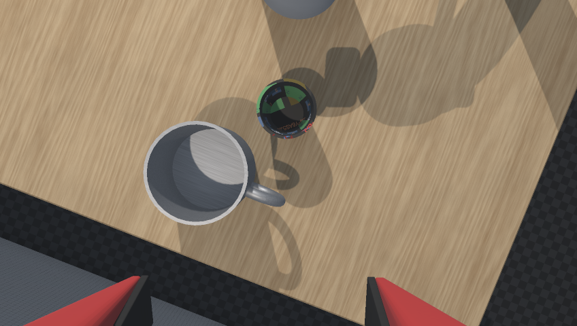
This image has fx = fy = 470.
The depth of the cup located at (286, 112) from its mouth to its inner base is 5.4 cm.
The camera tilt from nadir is 2 deg.
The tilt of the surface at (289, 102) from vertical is 90 deg.
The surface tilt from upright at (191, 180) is 90 deg.
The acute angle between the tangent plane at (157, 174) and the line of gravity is 0 deg.
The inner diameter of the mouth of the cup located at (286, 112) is 5.0 cm.
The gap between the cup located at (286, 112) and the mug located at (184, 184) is 2.4 cm.
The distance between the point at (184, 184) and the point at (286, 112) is 12.9 cm.
